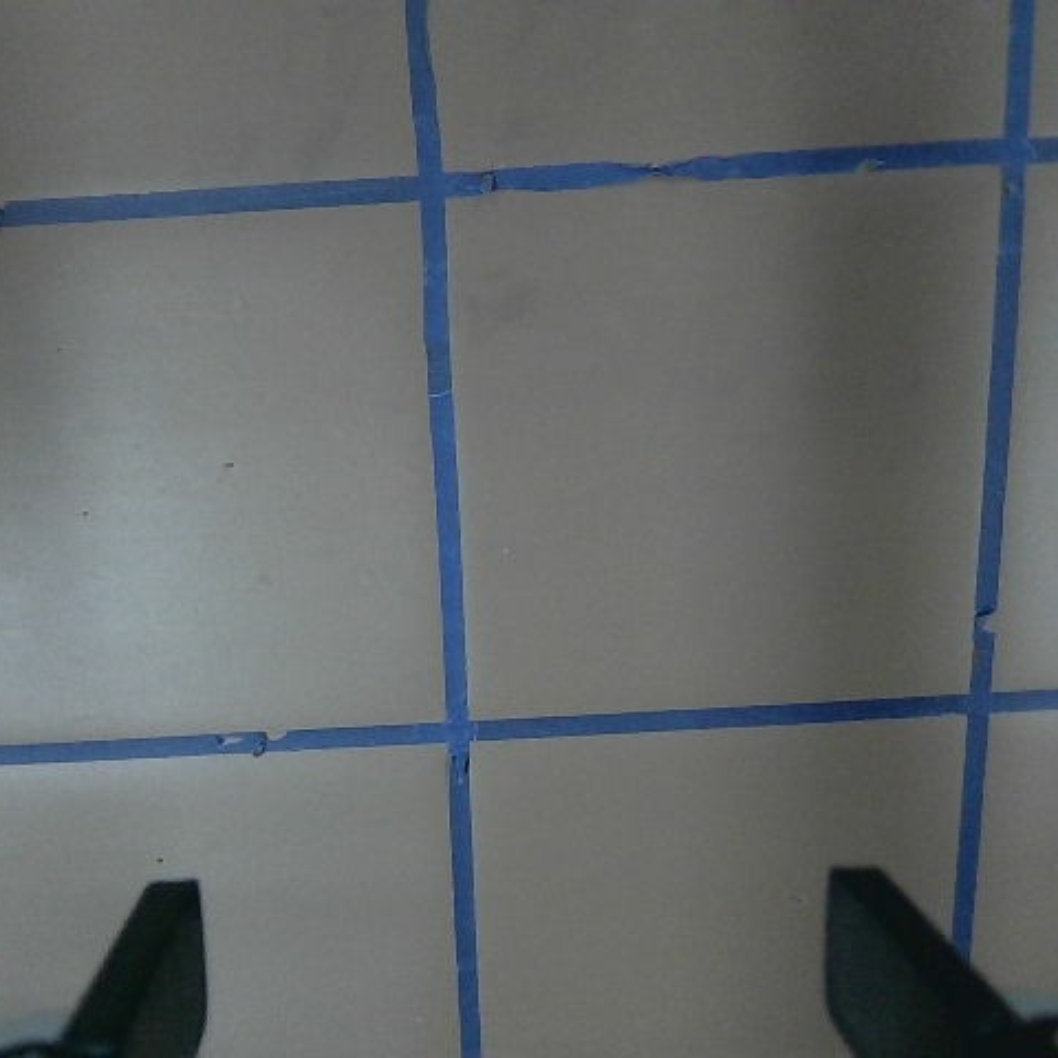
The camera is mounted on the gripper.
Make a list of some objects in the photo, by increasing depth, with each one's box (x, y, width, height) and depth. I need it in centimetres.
- blue tape: [476, 139, 527, 53]; 41.8 cm
- blue tape: [952, 0, 82, 957]; 41.9 cm
- blue tape: [406, 0, 75, 1058]; 42.0 cm

